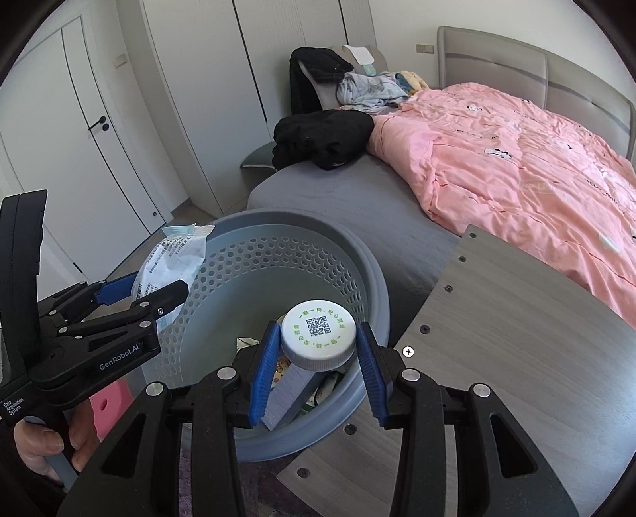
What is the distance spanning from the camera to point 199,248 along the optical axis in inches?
6.76

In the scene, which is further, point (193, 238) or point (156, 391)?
point (193, 238)

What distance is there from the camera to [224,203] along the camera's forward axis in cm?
140.6

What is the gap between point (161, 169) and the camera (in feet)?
4.694

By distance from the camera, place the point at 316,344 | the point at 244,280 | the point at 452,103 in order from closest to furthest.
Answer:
the point at 316,344, the point at 244,280, the point at 452,103

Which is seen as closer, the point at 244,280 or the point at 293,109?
the point at 244,280

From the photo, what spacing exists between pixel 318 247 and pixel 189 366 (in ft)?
0.759

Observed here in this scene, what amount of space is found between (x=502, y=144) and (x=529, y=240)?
46.4 cm

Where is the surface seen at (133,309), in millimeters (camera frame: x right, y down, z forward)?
(-114, 30, 117)

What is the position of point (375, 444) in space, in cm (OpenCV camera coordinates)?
(3.9, 12.5, 12.7)

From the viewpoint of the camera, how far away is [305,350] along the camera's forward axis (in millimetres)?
112

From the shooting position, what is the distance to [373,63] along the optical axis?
1423 mm

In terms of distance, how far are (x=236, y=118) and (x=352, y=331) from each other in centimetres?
144.8

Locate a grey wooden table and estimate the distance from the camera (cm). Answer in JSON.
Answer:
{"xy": [517, 358], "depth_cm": 13.9}

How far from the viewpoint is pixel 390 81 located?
1.172 metres

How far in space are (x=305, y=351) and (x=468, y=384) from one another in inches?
5.18

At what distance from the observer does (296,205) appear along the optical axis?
0.580 meters

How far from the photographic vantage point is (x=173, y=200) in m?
1.622

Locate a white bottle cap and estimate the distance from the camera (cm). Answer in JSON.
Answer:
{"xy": [318, 332], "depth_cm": 11.8}
